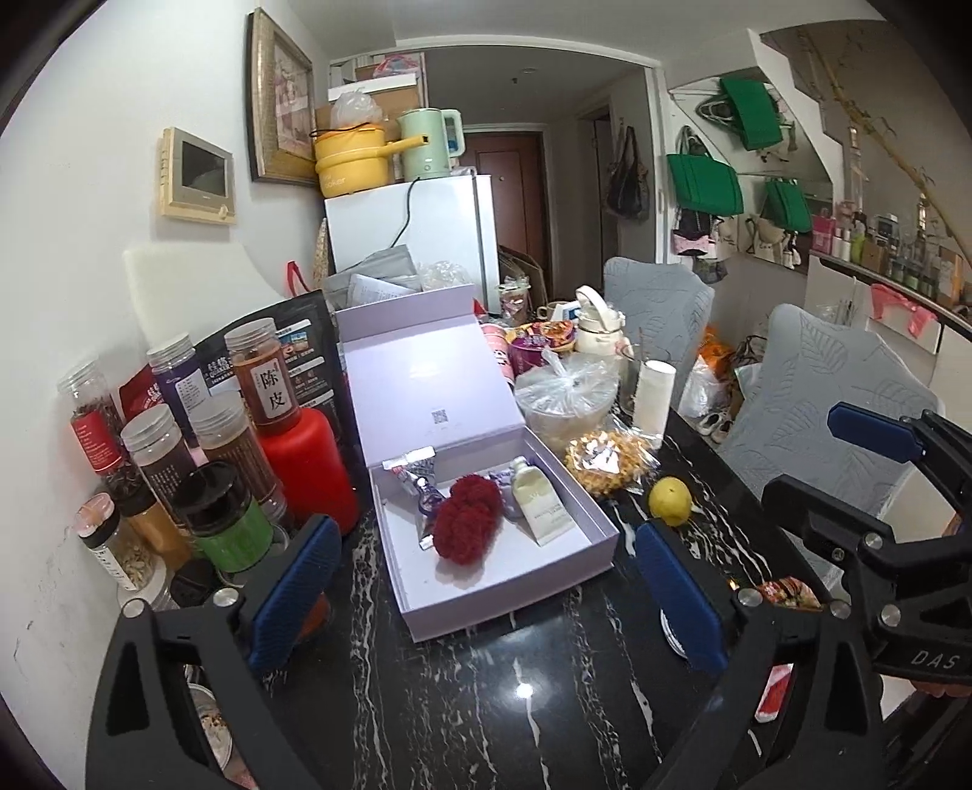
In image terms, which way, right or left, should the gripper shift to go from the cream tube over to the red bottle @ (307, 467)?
Left.
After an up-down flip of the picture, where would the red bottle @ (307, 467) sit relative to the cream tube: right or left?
Left.
